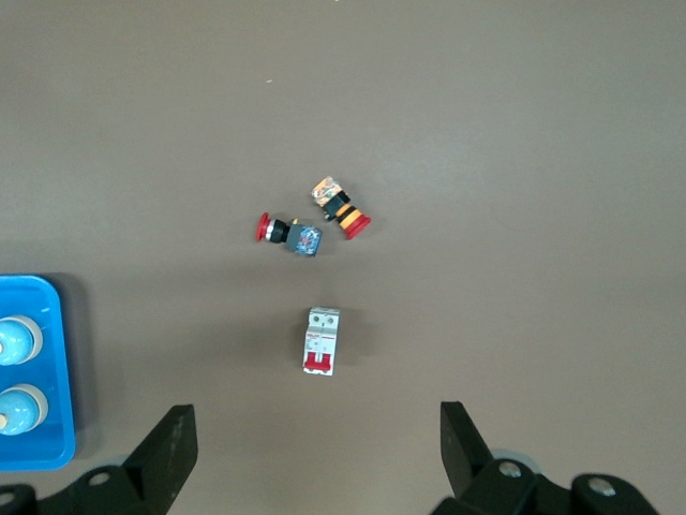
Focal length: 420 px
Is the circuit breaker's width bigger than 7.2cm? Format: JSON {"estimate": false}
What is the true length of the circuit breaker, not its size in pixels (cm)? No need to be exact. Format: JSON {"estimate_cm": 8}
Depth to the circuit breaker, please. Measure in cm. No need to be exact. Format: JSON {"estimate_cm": 49}
